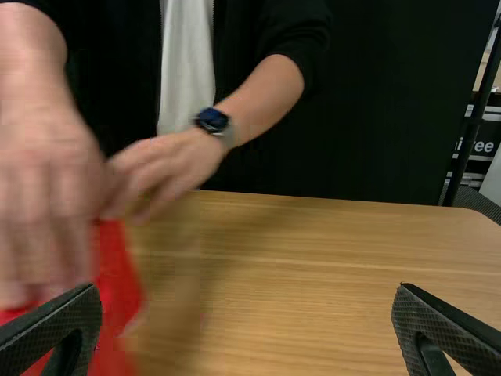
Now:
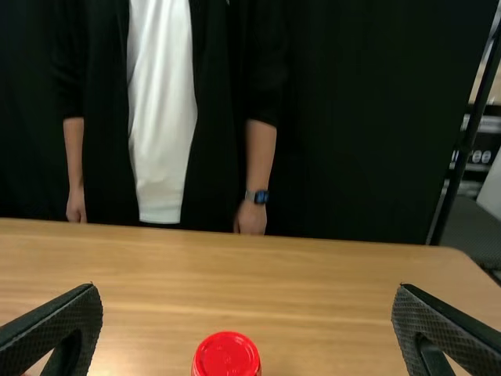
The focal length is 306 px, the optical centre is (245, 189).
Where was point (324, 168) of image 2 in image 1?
[329, 131]
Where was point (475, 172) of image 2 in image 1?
[478, 162]
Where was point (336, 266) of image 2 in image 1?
[344, 220]
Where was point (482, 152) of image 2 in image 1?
[485, 143]
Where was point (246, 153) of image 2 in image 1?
hidden
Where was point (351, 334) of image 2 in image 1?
[365, 278]
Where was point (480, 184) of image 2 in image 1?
[482, 176]
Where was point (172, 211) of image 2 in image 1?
hidden
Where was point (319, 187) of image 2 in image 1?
[324, 151]
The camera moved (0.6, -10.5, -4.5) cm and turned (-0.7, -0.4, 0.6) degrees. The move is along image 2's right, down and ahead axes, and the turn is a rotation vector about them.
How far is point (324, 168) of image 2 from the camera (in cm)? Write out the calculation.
Same point in image 1: (329, 131)
Lens distortion: small
With the camera's turn undone = (329, 131) rotated by (0.7, 0.4, -0.6) degrees = (331, 126)
Shift in y = 126 - 168 = -42 px
Pixels from centre = 126 - 189 = -63 px
Depth = (focal length · move down - pixels from centre · move ahead) / shift = (306 · (-10.5) - (-63) · (-4.5)) / (-42) = (-3213 - 283.5) / (-42) = -3496.5 / (-42) = 83.2 cm
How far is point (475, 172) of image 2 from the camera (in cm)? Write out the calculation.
Same point in image 1: (478, 162)
Lens distortion: small
With the camera's turn undone = (478, 162) rotated by (0.7, 0.4, -0.6) degrees = (481, 156)
Shift in y = 156 - 172 = -16 px
Pixels from centre = 156 - 189 = -33 px
Depth = (focal length · move down - pixels from centre · move ahead) / shift = (306 · (-10.5) - (-33) · (-4.5)) / (-16) = (-3213 - 148.5) / (-16) = -3361.5 / (-16) = 210.1 cm
